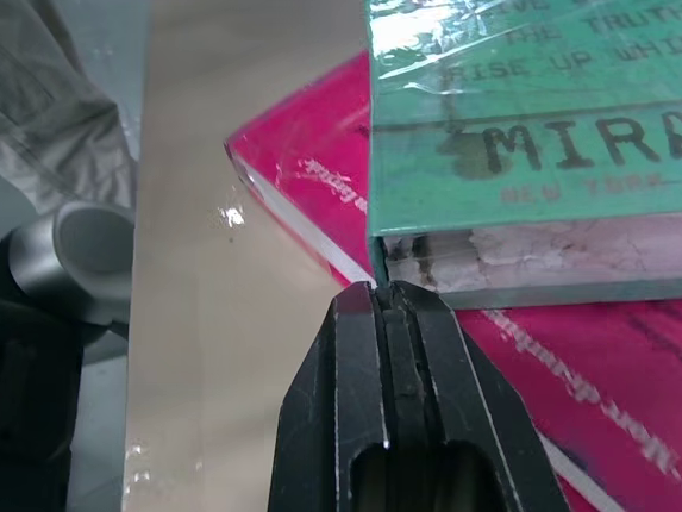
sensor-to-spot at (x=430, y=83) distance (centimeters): 12
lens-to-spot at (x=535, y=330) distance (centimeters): 10
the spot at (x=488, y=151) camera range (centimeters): 10
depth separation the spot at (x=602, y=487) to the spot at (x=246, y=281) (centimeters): 5
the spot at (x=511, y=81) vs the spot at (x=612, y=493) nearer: spot at (x=612, y=493)
